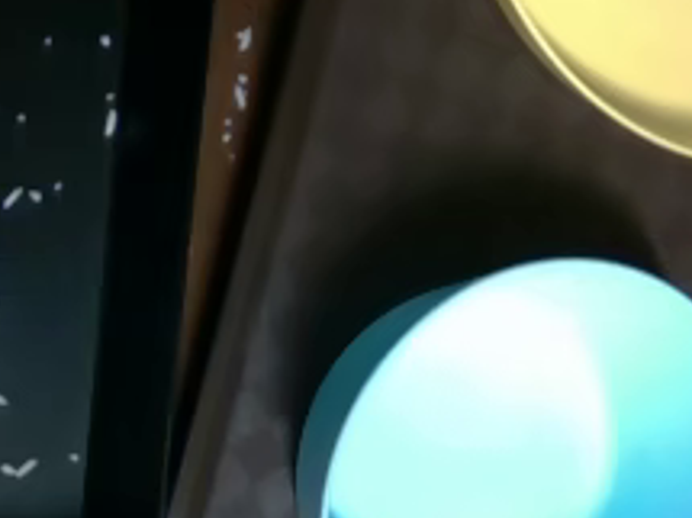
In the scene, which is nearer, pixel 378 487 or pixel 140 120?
pixel 140 120

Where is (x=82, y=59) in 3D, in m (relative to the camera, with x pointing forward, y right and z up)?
(0.254, -0.065, 0.050)

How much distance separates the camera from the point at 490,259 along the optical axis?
0.304 m

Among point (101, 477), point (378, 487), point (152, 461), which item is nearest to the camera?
point (152, 461)

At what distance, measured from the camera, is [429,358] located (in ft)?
0.959

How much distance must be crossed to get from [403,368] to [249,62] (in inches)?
3.57

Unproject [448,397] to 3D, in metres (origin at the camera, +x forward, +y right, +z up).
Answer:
(0.296, 0.026, -0.038)

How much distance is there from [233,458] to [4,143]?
10.2 cm

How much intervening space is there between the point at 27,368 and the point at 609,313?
148 millimetres

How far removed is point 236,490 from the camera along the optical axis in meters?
0.278

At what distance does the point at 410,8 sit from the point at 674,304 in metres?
0.099

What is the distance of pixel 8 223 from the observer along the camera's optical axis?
248 mm

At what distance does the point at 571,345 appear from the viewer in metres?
0.299

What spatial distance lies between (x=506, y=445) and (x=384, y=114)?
0.098 metres

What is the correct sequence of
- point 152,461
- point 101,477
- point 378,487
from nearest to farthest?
point 152,461, point 101,477, point 378,487

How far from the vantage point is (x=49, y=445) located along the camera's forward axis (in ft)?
0.842

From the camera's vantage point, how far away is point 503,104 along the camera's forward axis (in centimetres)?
30.2

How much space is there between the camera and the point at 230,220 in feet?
0.893

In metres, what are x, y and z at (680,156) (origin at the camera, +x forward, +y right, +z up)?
(0.327, 0.092, 0.029)

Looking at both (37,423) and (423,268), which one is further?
(423,268)

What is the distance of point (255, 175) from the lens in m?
0.273

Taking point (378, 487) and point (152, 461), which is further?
point (378, 487)

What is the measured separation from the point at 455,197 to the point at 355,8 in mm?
58
